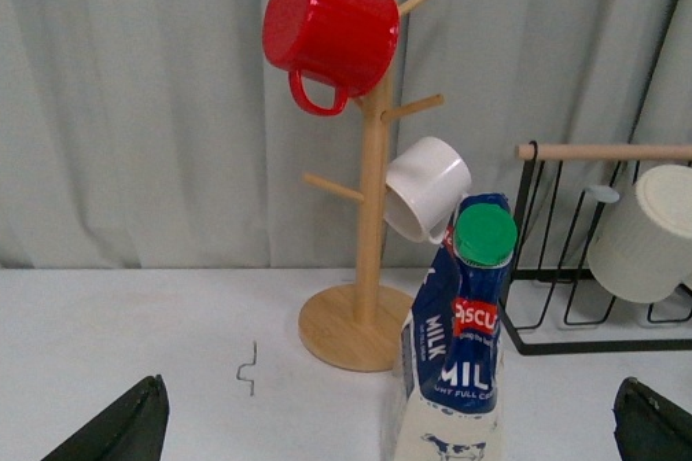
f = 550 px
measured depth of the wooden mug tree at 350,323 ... 51.6 cm
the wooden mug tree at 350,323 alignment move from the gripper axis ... right 1.1 cm; down 23.5 cm
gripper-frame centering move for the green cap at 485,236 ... right 6.6 cm; down 5.1 cm
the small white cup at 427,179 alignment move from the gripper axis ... right 7.1 cm; down 9.4 cm
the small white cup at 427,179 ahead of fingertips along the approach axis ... 34.8 cm
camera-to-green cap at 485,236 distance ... 26.6 cm
